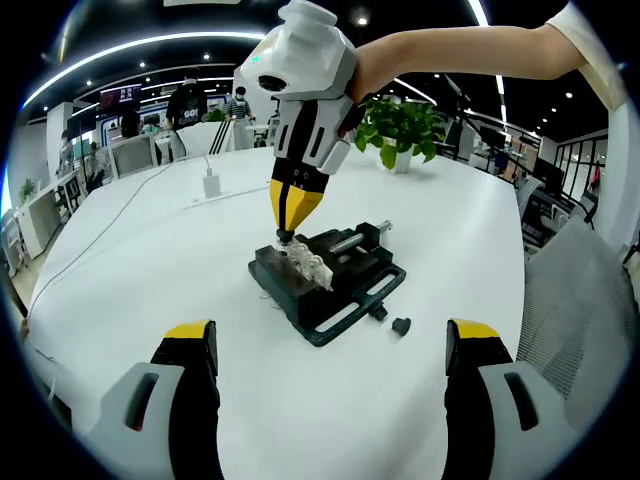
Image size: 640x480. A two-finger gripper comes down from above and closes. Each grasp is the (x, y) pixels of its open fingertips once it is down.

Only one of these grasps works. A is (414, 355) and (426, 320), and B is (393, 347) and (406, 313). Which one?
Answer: B

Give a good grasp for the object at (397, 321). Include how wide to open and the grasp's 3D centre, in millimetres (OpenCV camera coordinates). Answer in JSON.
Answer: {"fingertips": [[396, 344], [403, 315]], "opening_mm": 37, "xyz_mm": [71, 94, 182]}

